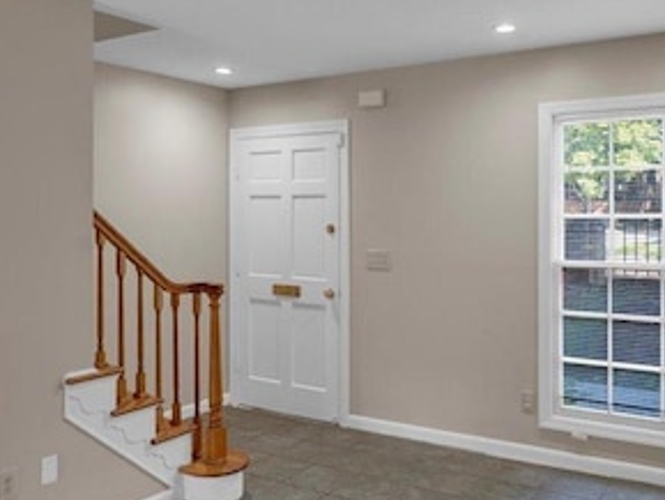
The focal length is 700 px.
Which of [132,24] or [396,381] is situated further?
[396,381]

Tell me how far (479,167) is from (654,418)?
1.76 meters

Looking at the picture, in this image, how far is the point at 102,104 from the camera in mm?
4523

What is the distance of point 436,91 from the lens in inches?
177

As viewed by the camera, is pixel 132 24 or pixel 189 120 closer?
pixel 132 24

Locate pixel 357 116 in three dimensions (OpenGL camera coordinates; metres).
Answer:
(0.19, 0.95, -4.86)

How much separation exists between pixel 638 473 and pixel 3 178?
11.7 feet

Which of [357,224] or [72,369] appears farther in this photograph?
[357,224]

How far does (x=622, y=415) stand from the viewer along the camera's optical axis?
13.0ft

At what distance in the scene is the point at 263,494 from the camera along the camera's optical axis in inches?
152

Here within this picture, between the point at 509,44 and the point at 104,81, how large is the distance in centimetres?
257

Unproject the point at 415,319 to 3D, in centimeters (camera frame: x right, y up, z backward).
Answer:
(56, -45, -467)

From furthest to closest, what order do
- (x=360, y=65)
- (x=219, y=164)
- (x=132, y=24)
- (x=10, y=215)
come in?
(x=219, y=164)
(x=360, y=65)
(x=132, y=24)
(x=10, y=215)

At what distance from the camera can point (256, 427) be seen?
16.6 ft

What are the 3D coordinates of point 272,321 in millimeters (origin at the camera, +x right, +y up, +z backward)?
(-443, -530, -5390)

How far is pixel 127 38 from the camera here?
12.8ft

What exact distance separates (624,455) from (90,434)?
9.39 ft

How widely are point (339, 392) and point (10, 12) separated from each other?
10.6 ft

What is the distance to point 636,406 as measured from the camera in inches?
154

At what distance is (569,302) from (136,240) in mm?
2862

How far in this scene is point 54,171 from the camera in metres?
3.13

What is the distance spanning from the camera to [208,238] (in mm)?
5428

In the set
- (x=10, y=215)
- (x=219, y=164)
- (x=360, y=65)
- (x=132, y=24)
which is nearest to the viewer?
(x=10, y=215)
